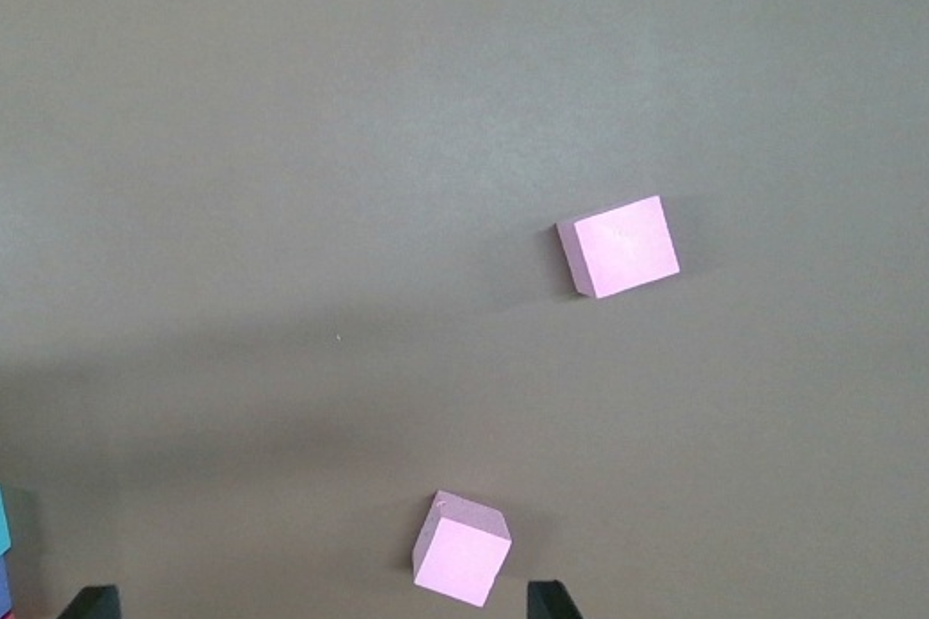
Question: Tell me how far the end effector's fingertips are from the pink block near column 464, row 537.
Answer: 39.5 centimeters

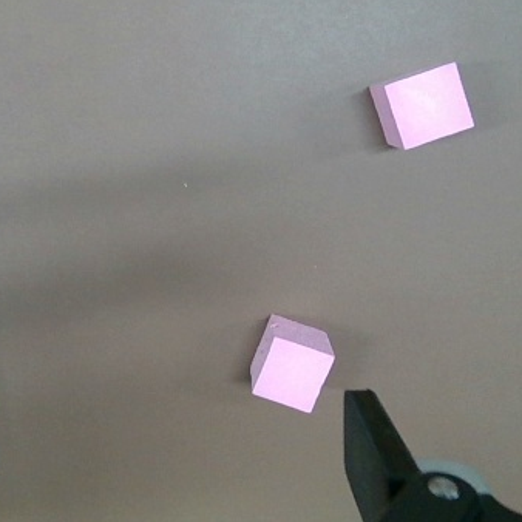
Question: Tell me how far the end effector's fingertips are from the pink block near column 292, row 360.
Answer: 41.0 centimeters

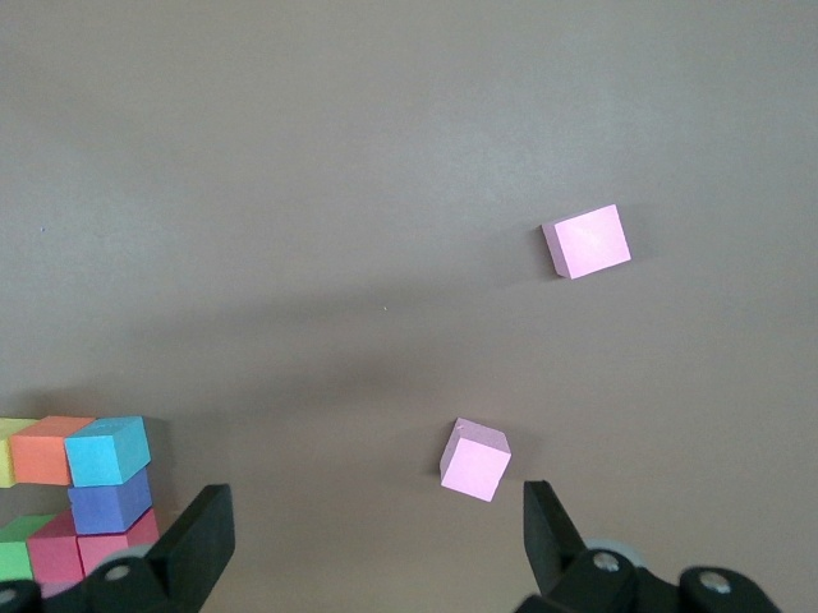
Question: Tell me how far the end effector's fingertips are from the pink block near column 476, row 459.
Answer: 39.5 centimeters

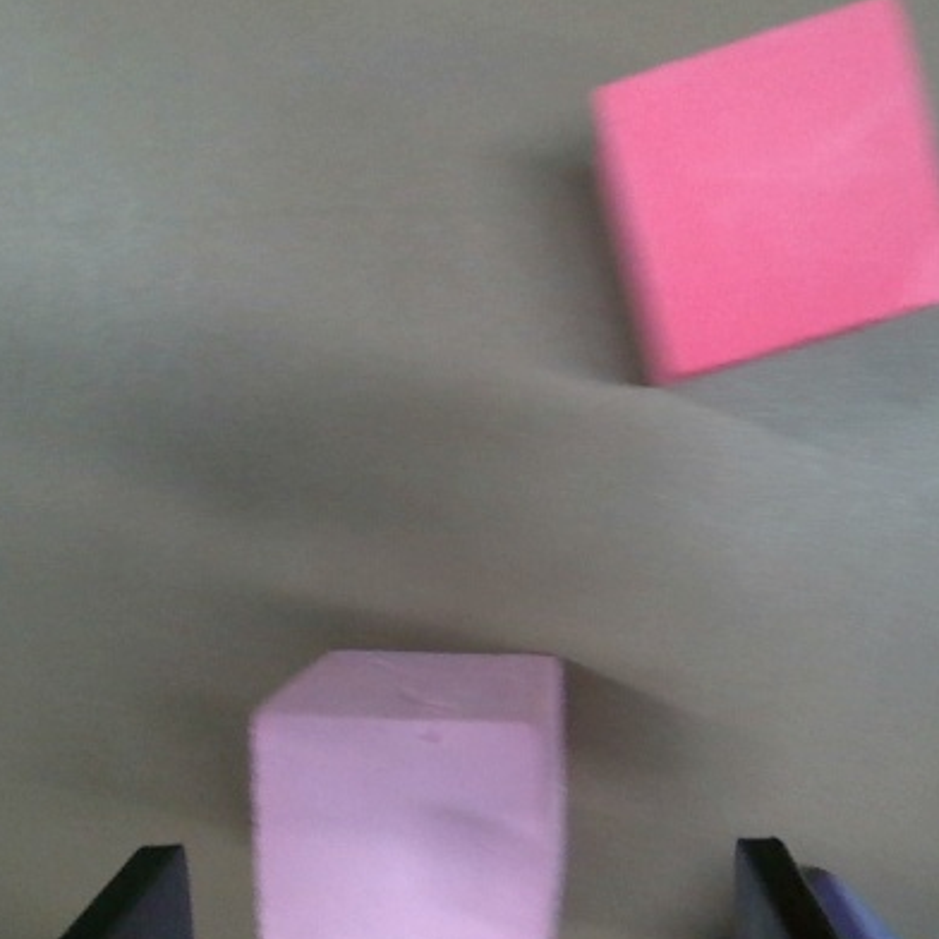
Question: Tell me how far the end effector's fingertips are from the plain pale pink foam cube near column 410, row 782.
Answer: 3.5 centimeters

